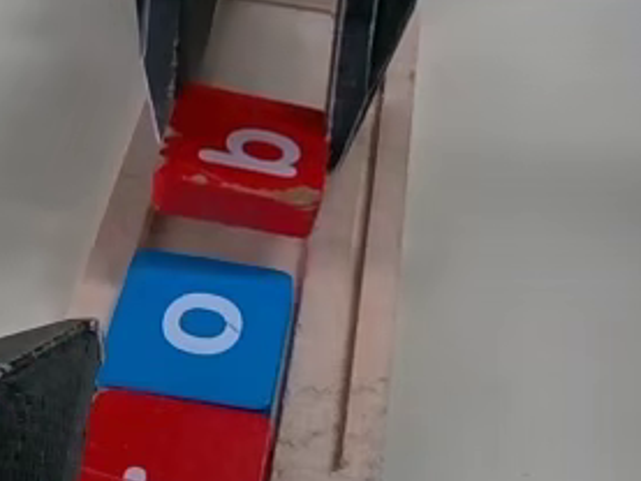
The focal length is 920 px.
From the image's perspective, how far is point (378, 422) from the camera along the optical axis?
163mm

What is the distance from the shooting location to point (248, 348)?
0.540ft

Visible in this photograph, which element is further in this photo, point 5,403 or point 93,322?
point 93,322

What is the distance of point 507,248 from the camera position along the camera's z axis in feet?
0.648

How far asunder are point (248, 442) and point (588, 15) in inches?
6.59

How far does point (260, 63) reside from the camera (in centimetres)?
22.2

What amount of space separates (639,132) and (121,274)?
0.132m

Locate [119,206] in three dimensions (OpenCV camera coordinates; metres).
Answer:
(-0.041, -0.007, 0.188)

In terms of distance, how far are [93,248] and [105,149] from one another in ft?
0.108

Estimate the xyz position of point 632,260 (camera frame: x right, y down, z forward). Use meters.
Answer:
(0.069, 0.004, 0.200)

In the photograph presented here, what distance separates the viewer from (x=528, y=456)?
16.5 cm

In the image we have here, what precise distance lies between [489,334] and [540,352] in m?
0.011

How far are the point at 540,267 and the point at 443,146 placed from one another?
0.128 feet

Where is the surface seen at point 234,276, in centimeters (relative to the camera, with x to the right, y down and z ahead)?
(-1.6, 0.7, 17.5)

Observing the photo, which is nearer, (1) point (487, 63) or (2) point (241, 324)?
(2) point (241, 324)

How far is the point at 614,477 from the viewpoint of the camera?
0.164 metres

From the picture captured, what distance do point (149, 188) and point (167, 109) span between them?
18mm

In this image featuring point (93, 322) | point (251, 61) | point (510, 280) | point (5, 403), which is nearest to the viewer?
point (5, 403)

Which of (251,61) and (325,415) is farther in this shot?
(251,61)

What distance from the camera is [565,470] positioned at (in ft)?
0.539

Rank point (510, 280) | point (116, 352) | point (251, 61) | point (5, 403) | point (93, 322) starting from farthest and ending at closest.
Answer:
1. point (251, 61)
2. point (510, 280)
3. point (116, 352)
4. point (93, 322)
5. point (5, 403)

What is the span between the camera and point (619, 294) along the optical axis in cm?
19.3

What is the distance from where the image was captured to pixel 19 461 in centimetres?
7.7
